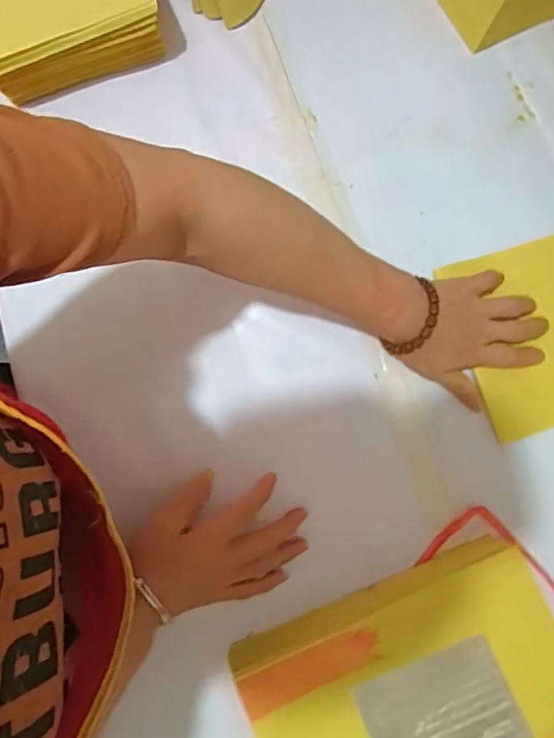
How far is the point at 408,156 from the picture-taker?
1.660 ft

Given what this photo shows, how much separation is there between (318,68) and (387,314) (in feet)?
0.931

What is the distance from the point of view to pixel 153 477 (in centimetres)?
46.7

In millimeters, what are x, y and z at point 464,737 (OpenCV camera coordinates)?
(125, 248, 414)

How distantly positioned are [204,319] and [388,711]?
1.057 feet

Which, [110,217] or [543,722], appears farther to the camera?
[543,722]

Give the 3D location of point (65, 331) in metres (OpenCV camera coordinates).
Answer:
(-0.187, -0.037, 0.457)

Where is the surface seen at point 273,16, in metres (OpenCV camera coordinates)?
(-0.006, -0.367, 0.519)

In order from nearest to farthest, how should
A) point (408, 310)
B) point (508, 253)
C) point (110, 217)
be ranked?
point (110, 217)
point (408, 310)
point (508, 253)

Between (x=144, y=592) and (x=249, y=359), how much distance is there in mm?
199

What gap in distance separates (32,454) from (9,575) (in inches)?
2.07

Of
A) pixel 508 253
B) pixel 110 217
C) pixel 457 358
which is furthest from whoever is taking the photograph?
pixel 508 253

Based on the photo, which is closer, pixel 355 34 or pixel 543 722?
pixel 543 722

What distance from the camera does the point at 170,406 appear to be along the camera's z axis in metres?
0.474

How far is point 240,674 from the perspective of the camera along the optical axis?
41.6cm

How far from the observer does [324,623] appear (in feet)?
1.414

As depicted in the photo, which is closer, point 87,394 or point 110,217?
point 110,217

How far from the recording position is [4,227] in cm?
20.6

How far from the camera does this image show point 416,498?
1.627ft

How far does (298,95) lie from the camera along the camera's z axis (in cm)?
51.2

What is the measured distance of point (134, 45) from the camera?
47.2 centimetres

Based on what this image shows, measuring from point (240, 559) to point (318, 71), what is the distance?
0.454 meters

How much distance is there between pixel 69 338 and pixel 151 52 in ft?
0.956
